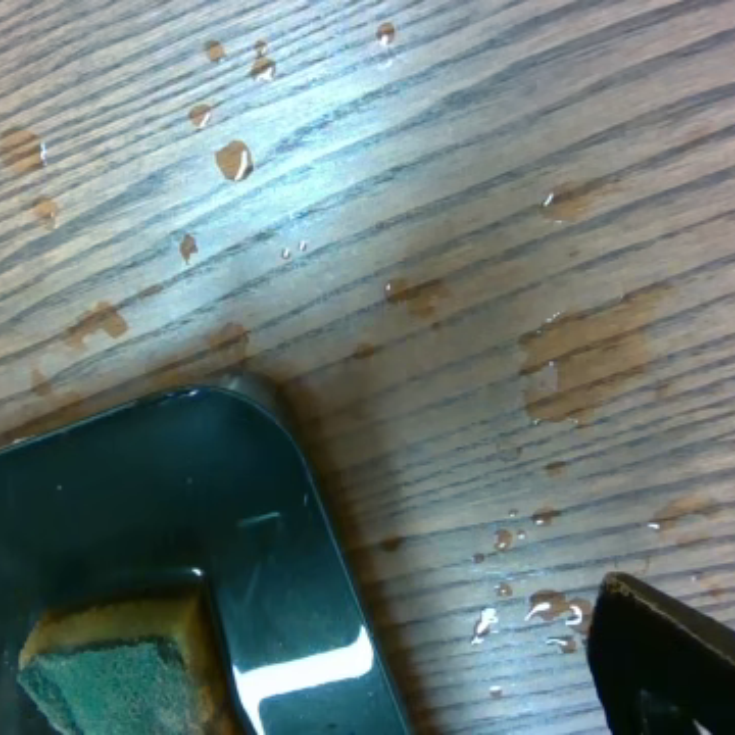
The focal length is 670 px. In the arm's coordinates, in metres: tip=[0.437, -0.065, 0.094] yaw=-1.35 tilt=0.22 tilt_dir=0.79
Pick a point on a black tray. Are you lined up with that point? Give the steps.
Black tray: at (160, 497)
Going straight down, the gripper lands at: (313, 403)
Gap right in the picture ≈ -0.046 m
Gap up in the picture ≈ -0.032 m
Picture right, in the arm's axes = (cos(yaw), sin(yaw)) = (cos(-1.35), sin(-1.35)) = (0.219, -0.976)
Picture up, in the arm's axes = (-sin(yaw), cos(yaw)) = (0.976, 0.219)
Move = gap right * picture right + gap up * picture up = -0.046 * (0.219, -0.976) + (-0.032) * (0.976, 0.219) = (-0.041, 0.038) m
New position = tip + move = (0.437, -0.065) + (-0.041, 0.038) = (0.396, -0.027) m
Length of the move = sqrt((-0.041)^2 + 0.038^2) = 0.056 m
Lined up (within 0.02 m)? 0.056 >= 0.02, so no
